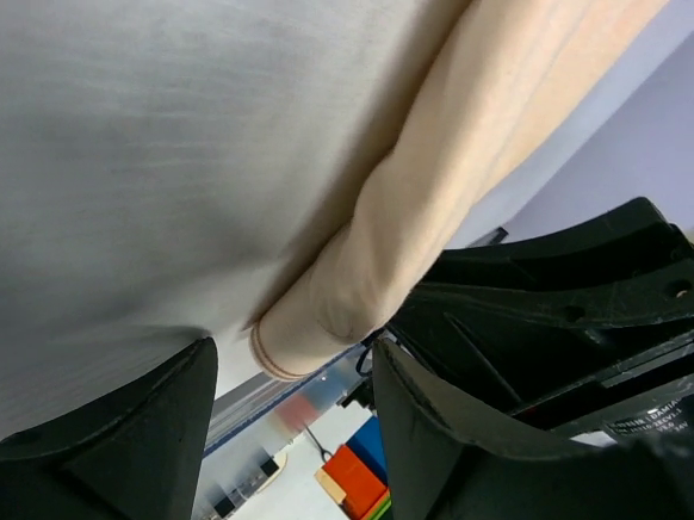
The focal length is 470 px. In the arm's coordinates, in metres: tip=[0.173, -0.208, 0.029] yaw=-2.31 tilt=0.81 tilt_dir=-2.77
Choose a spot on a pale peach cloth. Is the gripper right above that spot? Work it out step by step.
Pale peach cloth: at (518, 62)
Going straight down, the gripper lands at: (253, 301)
Error right in the picture ≈ 0.068 m
Error up in the picture ≈ 0.068 m
Picture right, in the arm's axes = (cos(yaw), sin(yaw)) = (cos(-2.31), sin(-2.31)) = (-0.674, -0.739)
Picture up, in the arm's axes = (-sin(yaw), cos(yaw)) = (0.739, -0.674)
Move = error right × picture right + error up × picture up = 0.068 × (-0.674, -0.739) + 0.068 × (0.739, -0.674) = (0.004, -0.096) m
New position = tip + move = (0.173, -0.208) + (0.004, -0.096) = (0.177, -0.304) m
Distance to move = √(0.004² + (-0.096)²) = 0.096 m
Lined up (within 0.02 m)? 0.096 ≥ 0.02, so no
